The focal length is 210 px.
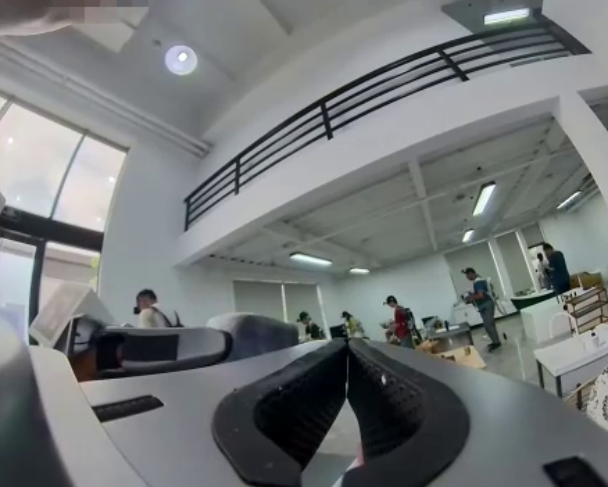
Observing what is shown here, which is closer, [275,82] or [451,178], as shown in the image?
[451,178]

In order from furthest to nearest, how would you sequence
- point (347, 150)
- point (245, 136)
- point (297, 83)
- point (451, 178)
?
point (245, 136), point (297, 83), point (451, 178), point (347, 150)

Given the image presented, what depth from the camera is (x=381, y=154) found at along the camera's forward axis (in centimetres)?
156.7

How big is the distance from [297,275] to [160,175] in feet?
13.603

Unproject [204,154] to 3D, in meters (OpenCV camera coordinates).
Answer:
(-2.249, -1.932, 4.385)

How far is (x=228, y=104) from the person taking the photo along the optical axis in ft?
11.822

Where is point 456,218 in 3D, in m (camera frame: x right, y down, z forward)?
(3.268, -0.546, 3.793)

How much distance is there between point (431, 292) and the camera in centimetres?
456.6

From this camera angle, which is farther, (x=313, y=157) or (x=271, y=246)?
(x=271, y=246)

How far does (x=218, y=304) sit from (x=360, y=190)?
3.383m

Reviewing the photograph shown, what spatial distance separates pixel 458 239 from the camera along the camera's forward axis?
460.2 cm

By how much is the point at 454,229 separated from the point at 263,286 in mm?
5046

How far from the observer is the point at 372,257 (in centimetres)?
539.3

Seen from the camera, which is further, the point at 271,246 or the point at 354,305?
the point at 354,305

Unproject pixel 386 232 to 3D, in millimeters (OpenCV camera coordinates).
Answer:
(1676, -227, 4050)

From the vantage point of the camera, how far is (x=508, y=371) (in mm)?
1874

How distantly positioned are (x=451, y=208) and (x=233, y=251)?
167.60 inches

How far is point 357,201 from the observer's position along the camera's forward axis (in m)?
2.747

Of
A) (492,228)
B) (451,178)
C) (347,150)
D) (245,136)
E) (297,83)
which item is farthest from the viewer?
(492,228)

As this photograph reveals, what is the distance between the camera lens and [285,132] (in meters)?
2.674

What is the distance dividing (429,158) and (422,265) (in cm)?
367.8

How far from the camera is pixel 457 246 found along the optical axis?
4.761 meters

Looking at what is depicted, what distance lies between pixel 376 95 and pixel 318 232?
7.558 feet
